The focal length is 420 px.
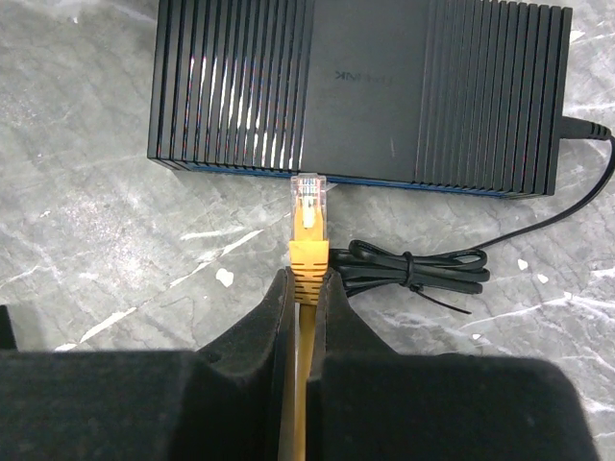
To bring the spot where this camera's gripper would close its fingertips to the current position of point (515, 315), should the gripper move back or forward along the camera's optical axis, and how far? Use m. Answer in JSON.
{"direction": "forward", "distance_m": 0.020}

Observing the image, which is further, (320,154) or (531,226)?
(531,226)

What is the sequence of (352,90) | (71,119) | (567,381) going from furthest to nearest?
(71,119) > (352,90) > (567,381)

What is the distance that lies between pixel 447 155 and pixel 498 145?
18 mm

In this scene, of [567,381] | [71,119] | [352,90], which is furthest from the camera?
[71,119]

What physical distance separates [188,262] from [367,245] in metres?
0.07

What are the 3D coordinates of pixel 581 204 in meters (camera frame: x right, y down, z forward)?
(0.114, -0.011, 0.166)

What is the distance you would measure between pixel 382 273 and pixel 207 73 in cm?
9.2

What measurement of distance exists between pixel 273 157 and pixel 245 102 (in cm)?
2.0

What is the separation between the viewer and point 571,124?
0.490 ft

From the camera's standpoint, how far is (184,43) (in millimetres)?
137

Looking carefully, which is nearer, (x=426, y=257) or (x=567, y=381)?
(x=567, y=381)

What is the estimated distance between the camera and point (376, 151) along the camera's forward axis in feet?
0.46

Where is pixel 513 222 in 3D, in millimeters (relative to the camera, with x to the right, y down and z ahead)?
(85, -3, 168)

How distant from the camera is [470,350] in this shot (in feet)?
0.56

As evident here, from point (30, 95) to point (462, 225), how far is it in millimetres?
177

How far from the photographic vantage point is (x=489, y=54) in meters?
0.14

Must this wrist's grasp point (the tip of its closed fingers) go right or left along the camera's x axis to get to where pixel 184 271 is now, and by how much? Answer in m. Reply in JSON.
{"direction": "left", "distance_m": 0.050}

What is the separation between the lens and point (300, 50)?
138mm

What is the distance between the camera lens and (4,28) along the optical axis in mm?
162

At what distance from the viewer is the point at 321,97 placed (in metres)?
0.14

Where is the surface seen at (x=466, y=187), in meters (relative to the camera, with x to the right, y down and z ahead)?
(0.055, -0.015, 0.142)

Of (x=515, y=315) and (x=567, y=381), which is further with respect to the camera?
(x=515, y=315)

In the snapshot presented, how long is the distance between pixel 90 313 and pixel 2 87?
0.09 m

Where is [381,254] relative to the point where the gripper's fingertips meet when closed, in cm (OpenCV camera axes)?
(2.7, -0.9, 0.7)

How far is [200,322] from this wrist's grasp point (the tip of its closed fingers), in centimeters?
5.1

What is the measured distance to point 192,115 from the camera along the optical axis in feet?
0.45
